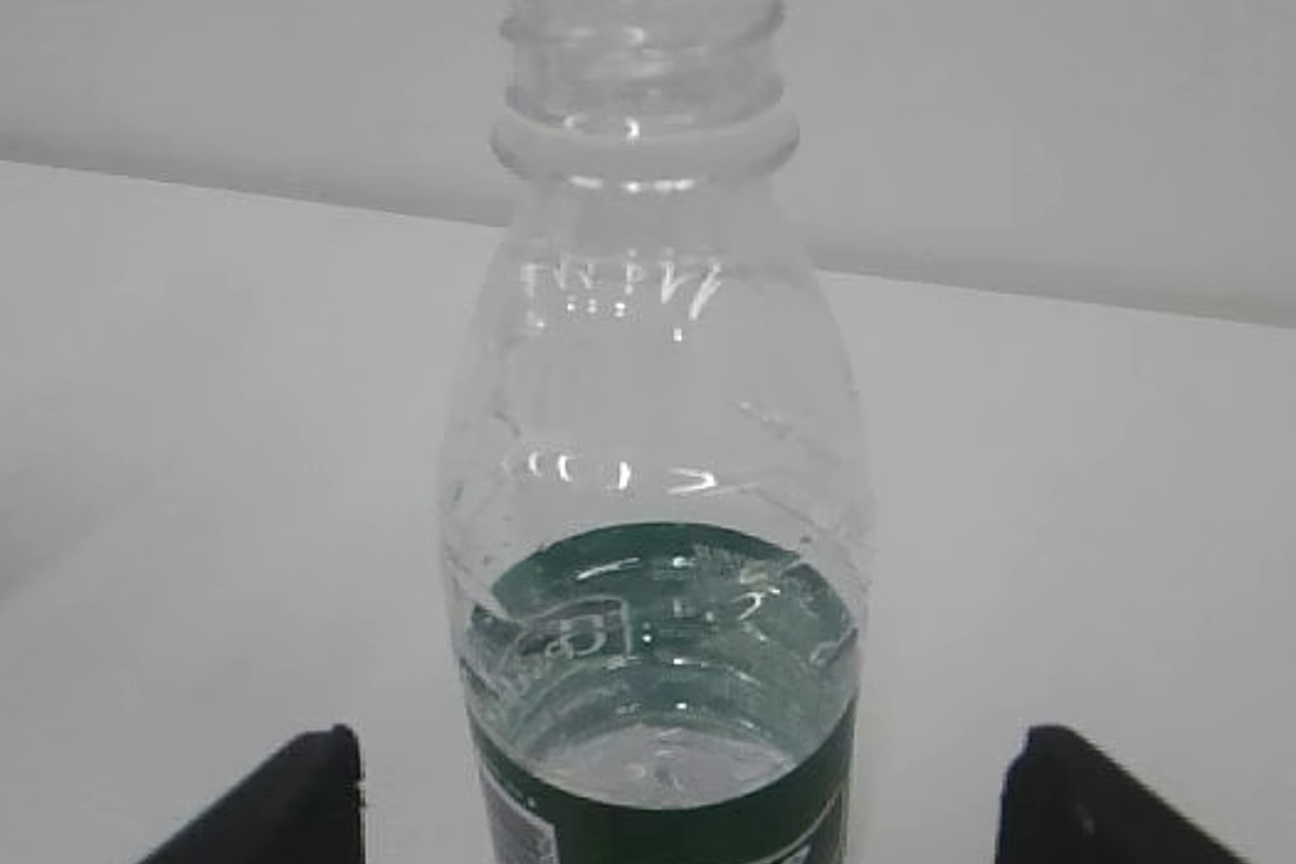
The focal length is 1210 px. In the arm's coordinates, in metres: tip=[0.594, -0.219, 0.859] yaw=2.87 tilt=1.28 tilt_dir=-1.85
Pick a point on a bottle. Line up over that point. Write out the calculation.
Bottle: at (662, 610)
Going straight down, the gripper lands: below the picture
Gap right in the picture ≈ 0.000 m
Gap up in the picture ≈ 0.030 m
Picture right, in the arm's axes = (cos(yaw), sin(yaw)) = (cos(2.87), sin(2.87)) = (-0.963, 0.268)
Picture up, in the arm's axes = (-sin(yaw), cos(yaw)) = (-0.268, -0.963)
Move = gap right × picture right + gap up × picture up = 0.000 × (-0.963, 0.268) + 0.030 × (-0.268, -0.963) = (-0.008, -0.029) m
New position = tip + move = (0.594, -0.219) + (-0.008, -0.029) = (0.586, -0.248) m
Length of the move = √((-0.008)² + (-0.029)²) = 0.030 m
Already lined up (within 0.02 m)? 0.030 ≥ 0.02, so no
